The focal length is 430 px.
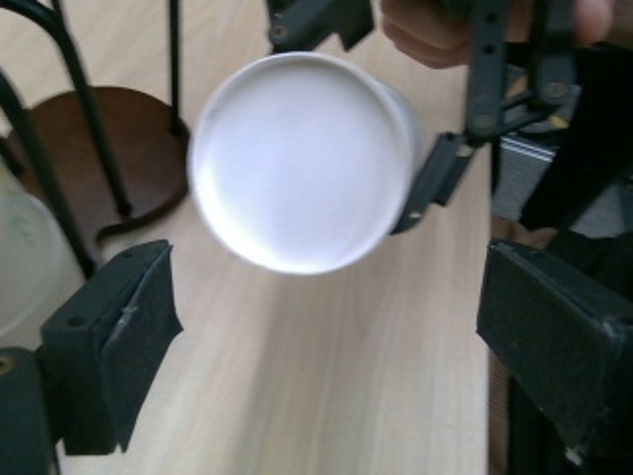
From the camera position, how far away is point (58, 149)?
0.770 feet

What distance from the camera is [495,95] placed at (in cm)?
14.2

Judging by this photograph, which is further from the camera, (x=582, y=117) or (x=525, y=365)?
(x=582, y=117)

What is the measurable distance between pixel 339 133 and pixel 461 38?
4.24 inches

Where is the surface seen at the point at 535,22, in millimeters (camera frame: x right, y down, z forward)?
(70, -69, 143)

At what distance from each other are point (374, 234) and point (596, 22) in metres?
0.104

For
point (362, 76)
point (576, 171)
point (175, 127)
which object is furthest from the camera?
point (576, 171)

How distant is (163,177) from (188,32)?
15.2cm

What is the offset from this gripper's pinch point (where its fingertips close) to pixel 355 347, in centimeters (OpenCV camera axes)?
(1.9, 5.0, 11.4)

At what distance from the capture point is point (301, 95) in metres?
0.103

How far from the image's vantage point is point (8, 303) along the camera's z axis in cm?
13.6

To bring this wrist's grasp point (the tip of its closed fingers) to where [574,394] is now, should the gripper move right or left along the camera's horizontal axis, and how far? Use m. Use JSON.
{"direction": "right", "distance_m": 0.040}

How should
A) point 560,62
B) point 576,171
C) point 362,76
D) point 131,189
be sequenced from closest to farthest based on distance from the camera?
point 362,76
point 560,62
point 131,189
point 576,171

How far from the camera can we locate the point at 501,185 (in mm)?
1272

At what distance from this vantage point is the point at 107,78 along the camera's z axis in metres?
0.286

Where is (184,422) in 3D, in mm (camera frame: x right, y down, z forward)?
(-60, 84, 190)

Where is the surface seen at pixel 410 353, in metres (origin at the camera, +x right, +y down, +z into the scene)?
(0.050, 0.062, 0.233)

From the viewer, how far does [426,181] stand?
14.4 cm

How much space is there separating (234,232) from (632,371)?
82 millimetres

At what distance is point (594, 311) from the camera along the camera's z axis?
0.225 ft

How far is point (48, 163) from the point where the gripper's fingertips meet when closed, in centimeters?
10.4

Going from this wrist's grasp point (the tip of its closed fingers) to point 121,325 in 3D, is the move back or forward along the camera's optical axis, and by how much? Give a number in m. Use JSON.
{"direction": "back", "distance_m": 0.045}

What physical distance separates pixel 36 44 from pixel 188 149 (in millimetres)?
149

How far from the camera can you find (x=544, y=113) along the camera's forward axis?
0.143m

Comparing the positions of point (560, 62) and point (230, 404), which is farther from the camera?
point (230, 404)

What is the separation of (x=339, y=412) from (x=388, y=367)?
1.43 inches
